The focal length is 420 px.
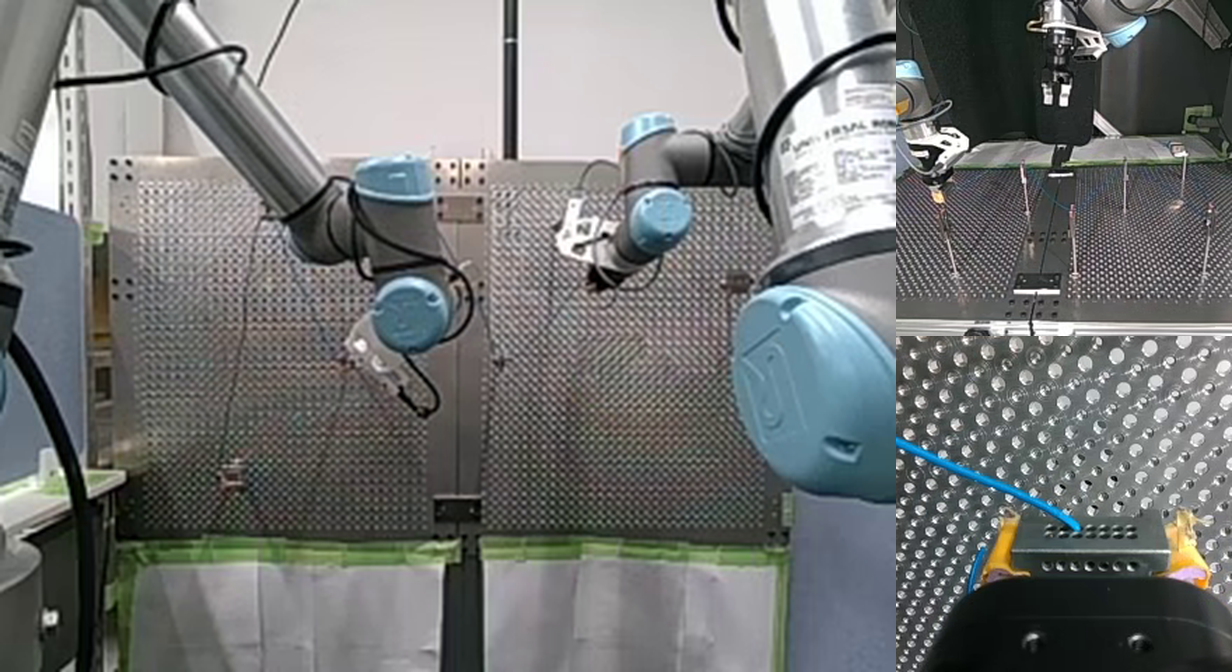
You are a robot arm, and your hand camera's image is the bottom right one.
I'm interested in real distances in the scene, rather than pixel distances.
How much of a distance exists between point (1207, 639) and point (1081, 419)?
0.222 metres

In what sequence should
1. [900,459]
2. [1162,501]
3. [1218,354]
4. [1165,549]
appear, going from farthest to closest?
[900,459]
[1162,501]
[1218,354]
[1165,549]

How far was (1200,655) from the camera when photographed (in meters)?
0.071

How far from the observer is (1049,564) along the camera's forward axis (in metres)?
0.117

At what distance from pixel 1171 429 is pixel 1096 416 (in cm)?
4.9

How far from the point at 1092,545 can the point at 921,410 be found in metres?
0.233

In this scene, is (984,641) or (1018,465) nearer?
(984,641)

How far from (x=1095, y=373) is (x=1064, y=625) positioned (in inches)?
8.46

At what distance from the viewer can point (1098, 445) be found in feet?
0.938

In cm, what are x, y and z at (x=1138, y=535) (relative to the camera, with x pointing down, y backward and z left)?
(0.9, -11.9, -2.2)

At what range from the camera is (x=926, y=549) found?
0.372 meters

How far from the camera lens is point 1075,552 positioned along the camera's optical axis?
4.58 inches

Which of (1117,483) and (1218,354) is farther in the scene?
(1117,483)

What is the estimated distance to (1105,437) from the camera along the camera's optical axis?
28.2cm

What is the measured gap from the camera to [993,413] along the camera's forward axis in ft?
0.965

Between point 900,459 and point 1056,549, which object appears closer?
point 1056,549

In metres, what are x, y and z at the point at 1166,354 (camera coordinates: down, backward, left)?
(-0.089, -0.248, -0.061)

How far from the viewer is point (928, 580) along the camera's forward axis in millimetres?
389

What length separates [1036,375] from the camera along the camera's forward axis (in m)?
0.274

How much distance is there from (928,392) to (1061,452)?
0.331 ft

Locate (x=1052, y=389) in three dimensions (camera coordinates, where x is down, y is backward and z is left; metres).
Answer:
(-0.074, -0.276, 0.008)

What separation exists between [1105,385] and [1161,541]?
171 mm

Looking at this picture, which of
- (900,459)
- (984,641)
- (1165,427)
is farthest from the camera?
(900,459)
